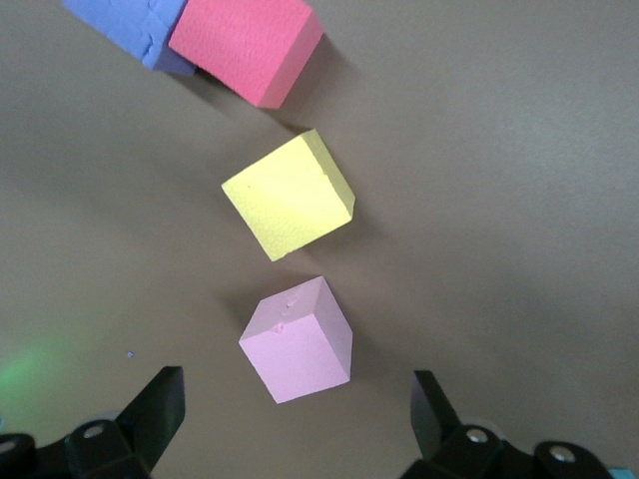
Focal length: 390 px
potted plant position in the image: Can't see any potted plant
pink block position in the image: x=298, y=340
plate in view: No
